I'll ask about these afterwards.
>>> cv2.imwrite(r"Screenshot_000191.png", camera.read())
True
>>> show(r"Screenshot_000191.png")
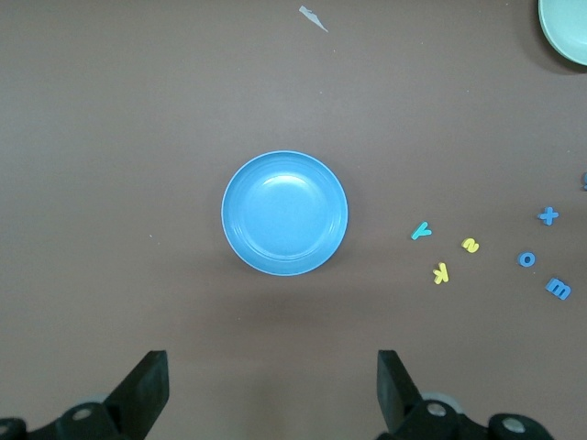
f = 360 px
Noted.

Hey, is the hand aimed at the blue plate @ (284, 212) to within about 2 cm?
no

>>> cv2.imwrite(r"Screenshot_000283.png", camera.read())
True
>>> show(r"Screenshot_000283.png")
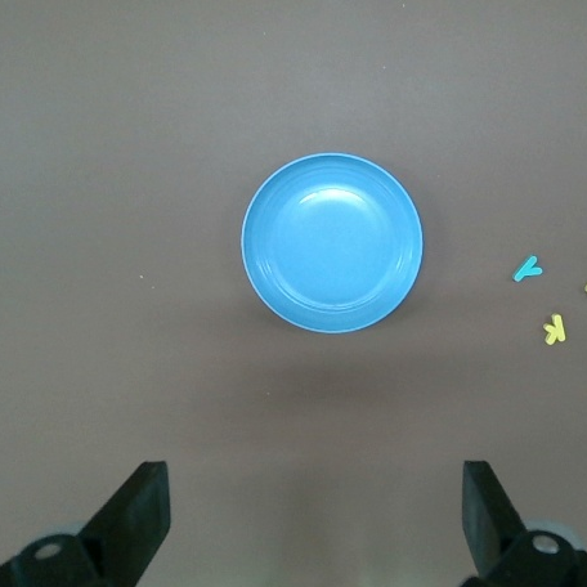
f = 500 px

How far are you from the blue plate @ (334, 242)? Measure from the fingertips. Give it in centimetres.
41.4 cm

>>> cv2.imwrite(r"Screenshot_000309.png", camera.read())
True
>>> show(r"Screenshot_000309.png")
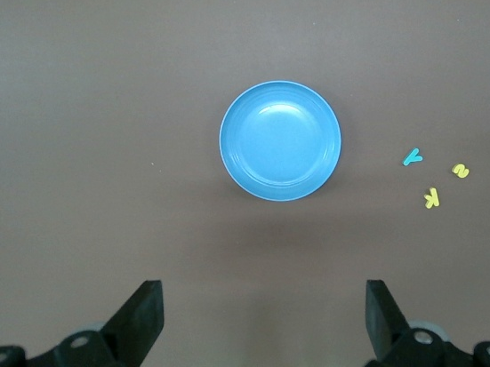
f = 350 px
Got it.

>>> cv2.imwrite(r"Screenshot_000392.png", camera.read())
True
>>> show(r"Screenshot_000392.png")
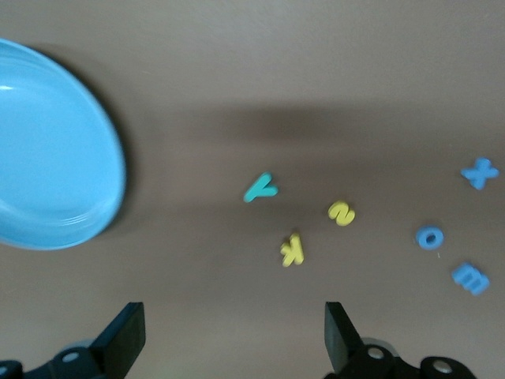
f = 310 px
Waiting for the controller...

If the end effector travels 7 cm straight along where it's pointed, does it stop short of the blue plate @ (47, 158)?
yes

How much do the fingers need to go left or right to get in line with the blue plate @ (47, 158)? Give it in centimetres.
left by 19.0 cm

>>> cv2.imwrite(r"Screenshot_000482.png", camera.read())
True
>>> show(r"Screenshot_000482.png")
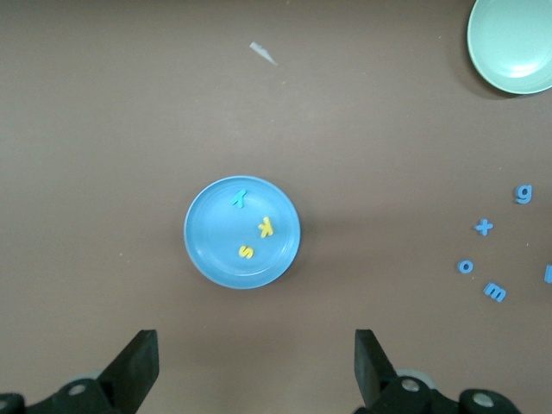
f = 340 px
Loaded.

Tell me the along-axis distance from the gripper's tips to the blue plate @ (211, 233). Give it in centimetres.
42.4 cm

